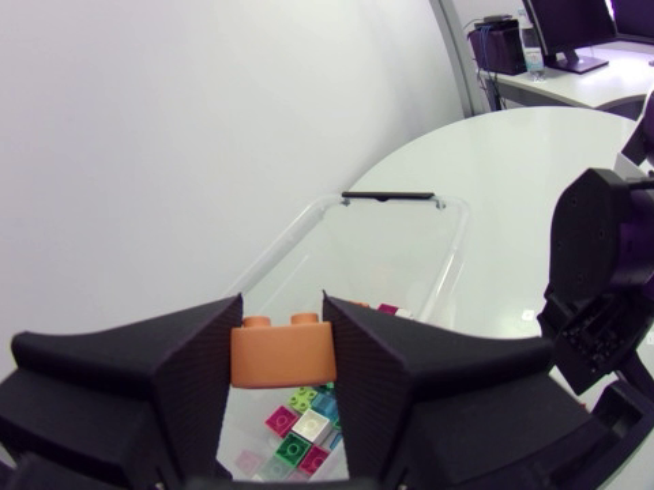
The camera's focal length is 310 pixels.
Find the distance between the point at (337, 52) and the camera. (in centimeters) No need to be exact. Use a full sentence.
In this image, the depth of the point at (337, 52) is roughly 67 cm.
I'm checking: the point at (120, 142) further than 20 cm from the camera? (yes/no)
Yes.
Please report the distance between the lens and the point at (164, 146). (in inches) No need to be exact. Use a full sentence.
The z-distance from the camera to the point at (164, 146) is 17 in.
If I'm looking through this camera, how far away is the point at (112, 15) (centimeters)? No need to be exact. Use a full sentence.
From the viewpoint of this photo, the point at (112, 15) is 29 cm away.
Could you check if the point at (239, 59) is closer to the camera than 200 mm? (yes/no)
No.
